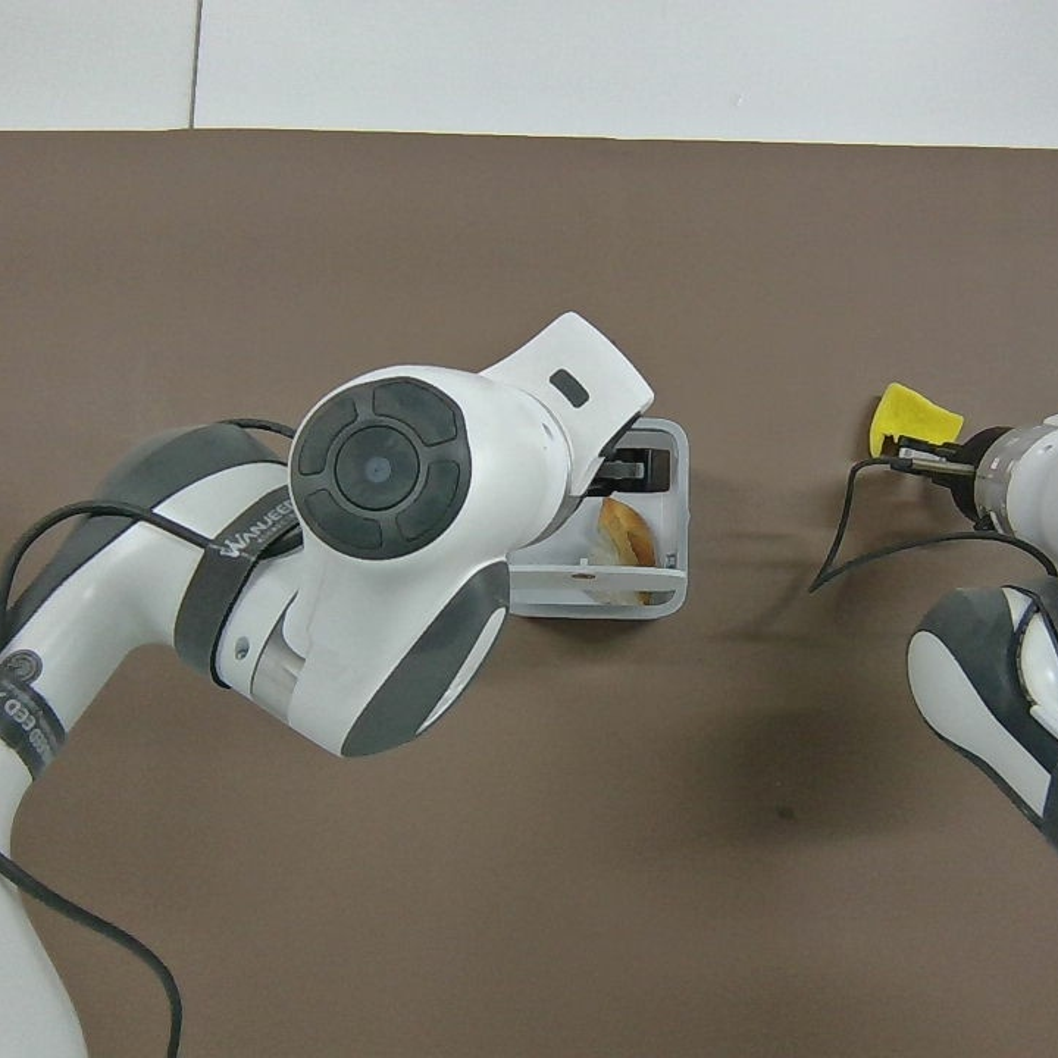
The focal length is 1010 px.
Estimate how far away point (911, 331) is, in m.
0.908
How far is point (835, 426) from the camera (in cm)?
89.4
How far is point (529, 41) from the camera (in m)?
0.947
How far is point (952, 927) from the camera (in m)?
0.841
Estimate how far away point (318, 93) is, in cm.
93.5
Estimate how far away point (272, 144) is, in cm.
92.4
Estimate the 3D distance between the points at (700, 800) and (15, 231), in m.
0.800
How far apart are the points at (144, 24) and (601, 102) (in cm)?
43.5
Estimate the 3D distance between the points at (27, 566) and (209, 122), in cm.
43.1
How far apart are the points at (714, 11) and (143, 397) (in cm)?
64.1
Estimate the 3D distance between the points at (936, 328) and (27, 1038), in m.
0.833
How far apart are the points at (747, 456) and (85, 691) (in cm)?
59.1
